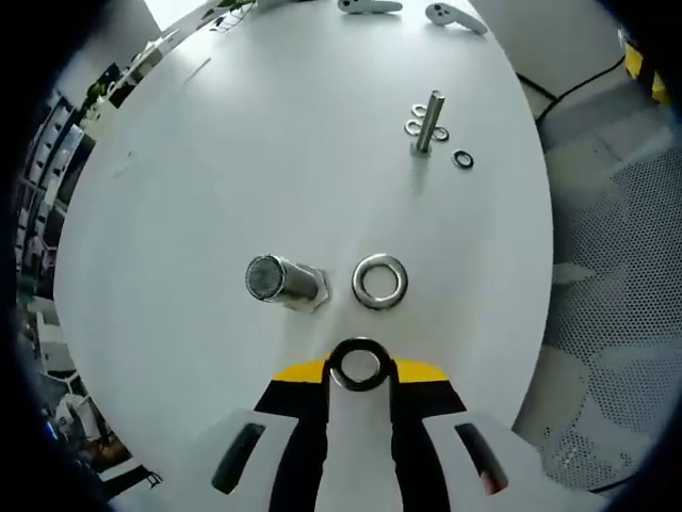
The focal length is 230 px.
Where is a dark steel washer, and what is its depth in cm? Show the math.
Pixel: (377, 260)
Edge pixels: (355, 294), (404, 269)
Apparent size = √((404 - 355)² + (294 - 269)²) = 55 px
True size ≈ 3.6 cm
Distance from the camera = focal length · true size / apparent size = 230 · 3.6 / 55 = 15.1 cm
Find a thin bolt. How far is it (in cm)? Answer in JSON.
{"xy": [437, 100], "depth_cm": 10.7}
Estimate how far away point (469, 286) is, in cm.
15.0
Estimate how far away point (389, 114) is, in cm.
18.0
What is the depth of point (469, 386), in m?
0.14
